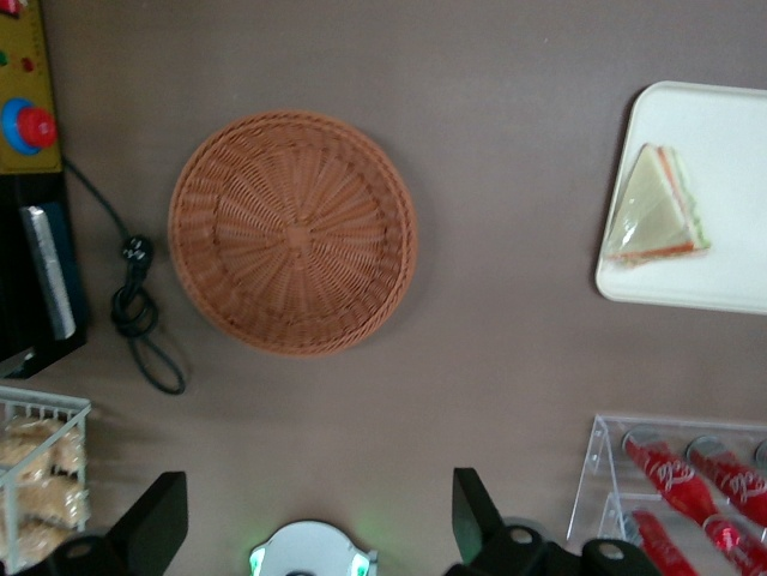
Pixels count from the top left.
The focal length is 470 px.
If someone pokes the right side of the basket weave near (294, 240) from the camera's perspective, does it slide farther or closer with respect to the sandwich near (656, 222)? farther
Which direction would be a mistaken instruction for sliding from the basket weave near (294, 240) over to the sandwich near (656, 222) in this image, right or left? left
